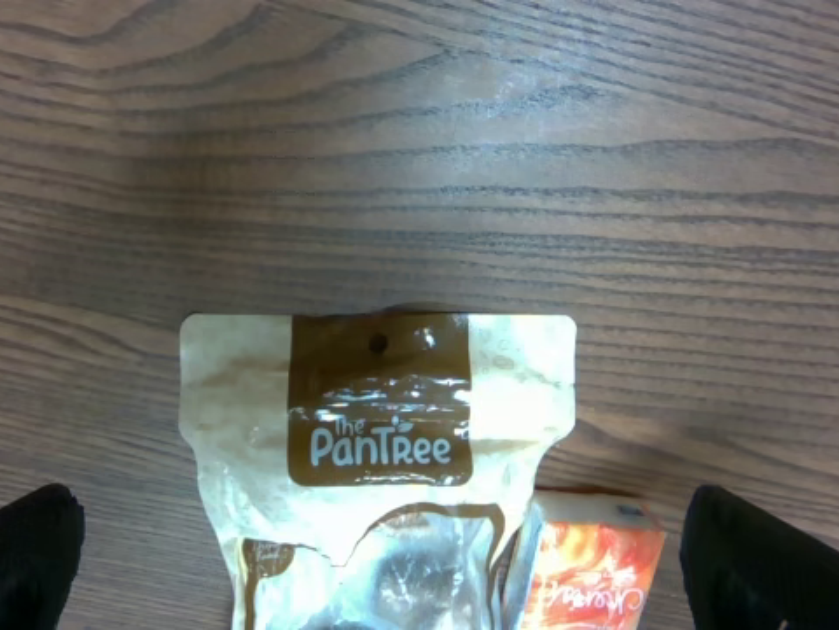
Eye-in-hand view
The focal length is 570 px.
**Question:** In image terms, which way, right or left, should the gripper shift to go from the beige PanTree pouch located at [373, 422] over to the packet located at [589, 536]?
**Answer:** right

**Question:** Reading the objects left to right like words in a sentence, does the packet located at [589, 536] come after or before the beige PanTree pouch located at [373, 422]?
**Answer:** after

